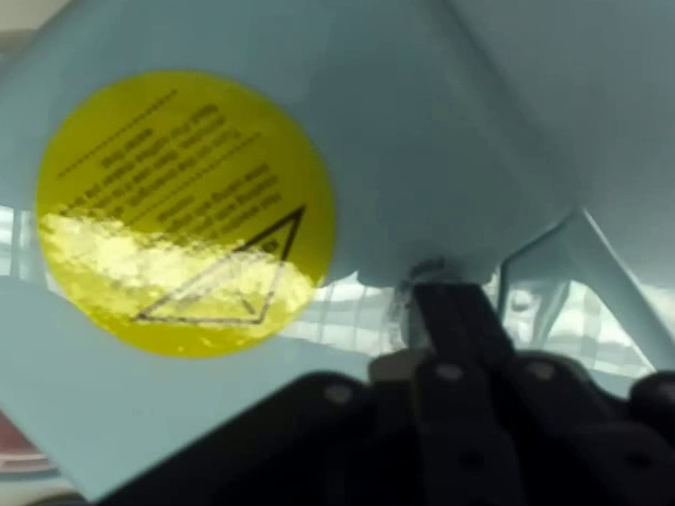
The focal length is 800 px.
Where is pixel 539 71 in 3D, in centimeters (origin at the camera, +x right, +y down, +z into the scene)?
(4.1, -3.7, 16.6)

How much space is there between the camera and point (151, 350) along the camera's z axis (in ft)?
0.598

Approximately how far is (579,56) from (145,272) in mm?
102

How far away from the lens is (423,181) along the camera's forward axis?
0.552ft

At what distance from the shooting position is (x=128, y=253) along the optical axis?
17.3cm

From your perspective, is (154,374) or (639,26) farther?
(154,374)

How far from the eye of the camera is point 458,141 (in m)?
0.165

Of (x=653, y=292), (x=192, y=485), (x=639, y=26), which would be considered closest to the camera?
(x=192, y=485)

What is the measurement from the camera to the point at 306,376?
123 millimetres

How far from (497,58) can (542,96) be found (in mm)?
13

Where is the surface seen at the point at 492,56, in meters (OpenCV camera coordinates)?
(0.031, -0.040, 0.164)

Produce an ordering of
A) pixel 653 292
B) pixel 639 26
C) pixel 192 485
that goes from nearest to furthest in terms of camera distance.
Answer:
pixel 192 485 < pixel 639 26 < pixel 653 292

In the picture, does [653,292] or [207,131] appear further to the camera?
[653,292]

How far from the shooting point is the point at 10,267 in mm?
175

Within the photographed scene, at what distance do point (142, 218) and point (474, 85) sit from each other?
0.075 meters

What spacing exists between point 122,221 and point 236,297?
1.17 inches

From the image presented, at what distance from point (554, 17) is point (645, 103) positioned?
0.027 m

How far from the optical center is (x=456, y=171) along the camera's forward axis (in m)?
0.167

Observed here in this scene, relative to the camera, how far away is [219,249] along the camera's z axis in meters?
0.173

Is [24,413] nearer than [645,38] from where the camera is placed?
No

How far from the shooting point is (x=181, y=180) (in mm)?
167

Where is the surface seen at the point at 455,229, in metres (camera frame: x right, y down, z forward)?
(0.025, -0.005, 0.172)

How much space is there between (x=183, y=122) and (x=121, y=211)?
24mm
